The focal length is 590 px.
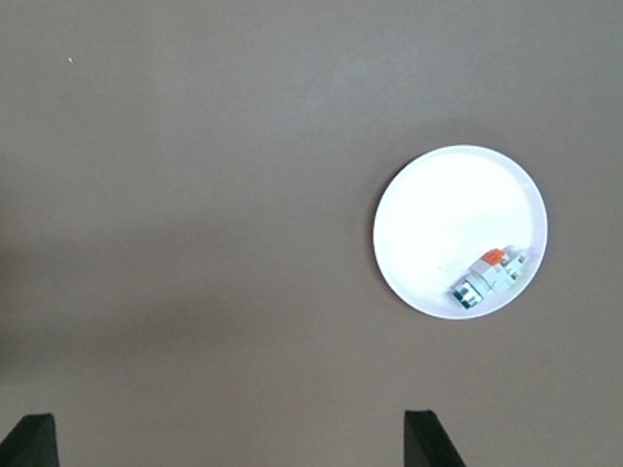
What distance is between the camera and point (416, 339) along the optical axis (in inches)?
26.15

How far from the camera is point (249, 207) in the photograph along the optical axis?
623 millimetres

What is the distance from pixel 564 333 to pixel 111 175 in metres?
0.525

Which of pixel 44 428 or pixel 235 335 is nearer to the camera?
pixel 44 428

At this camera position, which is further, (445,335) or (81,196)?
(445,335)

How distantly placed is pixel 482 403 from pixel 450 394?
39 millimetres

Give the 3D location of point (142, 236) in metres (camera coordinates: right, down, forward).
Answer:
(-0.180, 0.003, 0.617)

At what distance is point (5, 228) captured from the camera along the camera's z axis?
1.974 ft

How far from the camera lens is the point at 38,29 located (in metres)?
0.574

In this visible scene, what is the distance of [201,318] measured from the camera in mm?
637

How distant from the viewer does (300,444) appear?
67.0 cm

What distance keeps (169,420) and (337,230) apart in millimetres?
281

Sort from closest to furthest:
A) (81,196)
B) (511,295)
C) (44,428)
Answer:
(44,428)
(81,196)
(511,295)

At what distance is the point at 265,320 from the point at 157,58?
0.300 metres

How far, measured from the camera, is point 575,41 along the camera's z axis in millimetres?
630

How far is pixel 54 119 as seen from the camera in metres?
0.589

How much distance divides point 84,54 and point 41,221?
0.181 metres

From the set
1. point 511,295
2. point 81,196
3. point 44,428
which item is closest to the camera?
point 44,428

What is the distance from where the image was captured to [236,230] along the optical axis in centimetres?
62.6

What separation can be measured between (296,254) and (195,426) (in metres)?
0.223

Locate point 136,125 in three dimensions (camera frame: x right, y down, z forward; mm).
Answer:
(-183, -113, 599)

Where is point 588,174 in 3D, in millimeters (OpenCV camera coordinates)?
(298, -65, 654)

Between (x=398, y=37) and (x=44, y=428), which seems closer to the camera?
(x=44, y=428)
